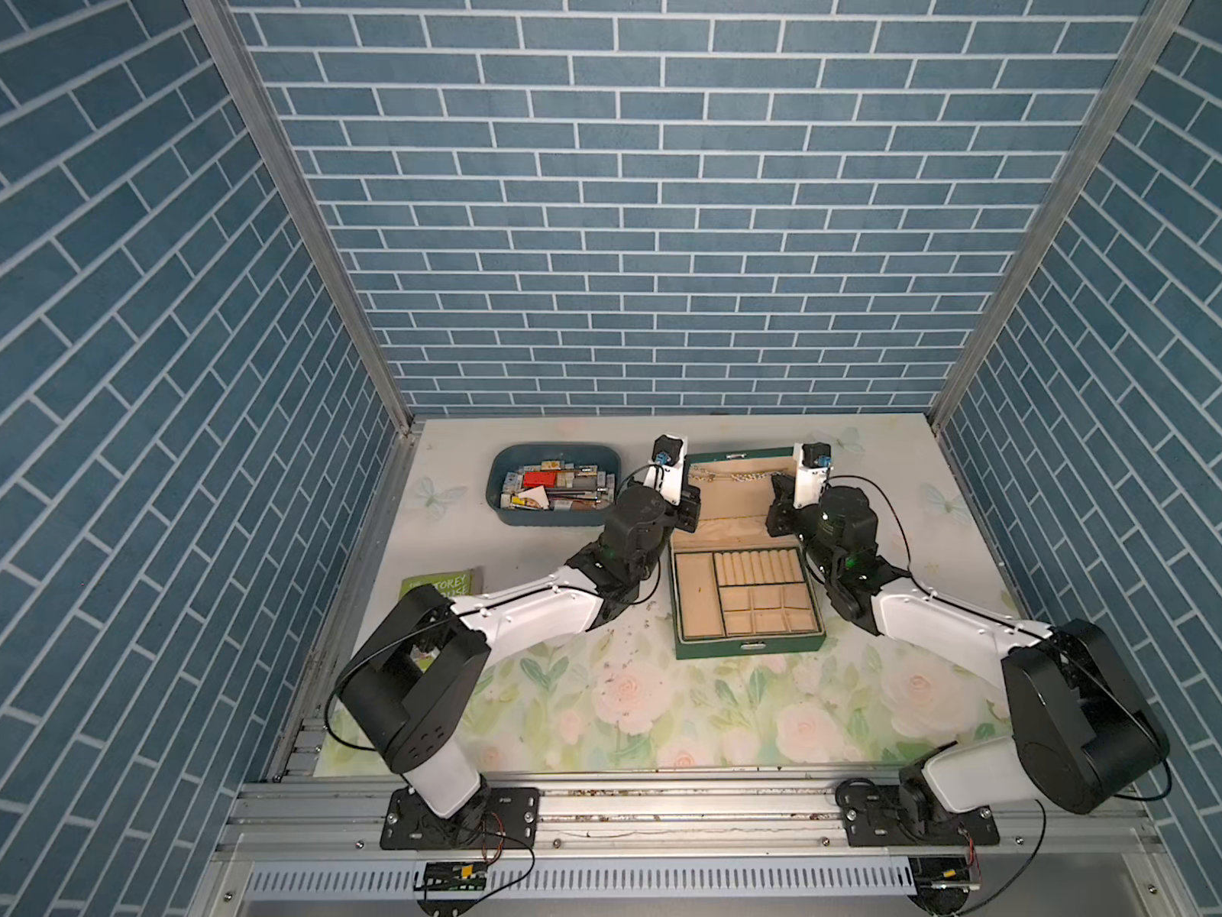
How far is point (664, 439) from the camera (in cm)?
71.0
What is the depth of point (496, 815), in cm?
74.6
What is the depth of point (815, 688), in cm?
86.8
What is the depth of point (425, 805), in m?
0.61
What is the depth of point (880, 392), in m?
1.23
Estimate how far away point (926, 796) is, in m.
0.66
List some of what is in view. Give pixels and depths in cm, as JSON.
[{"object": "blue plastic tray", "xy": [548, 484], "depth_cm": 109.2}, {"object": "red box in tray", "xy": [531, 478], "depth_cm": 111.0}]
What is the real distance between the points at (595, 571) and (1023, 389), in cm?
84.5
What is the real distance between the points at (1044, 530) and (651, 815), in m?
0.78
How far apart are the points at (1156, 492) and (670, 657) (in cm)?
70.6
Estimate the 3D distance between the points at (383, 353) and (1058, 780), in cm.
119.6
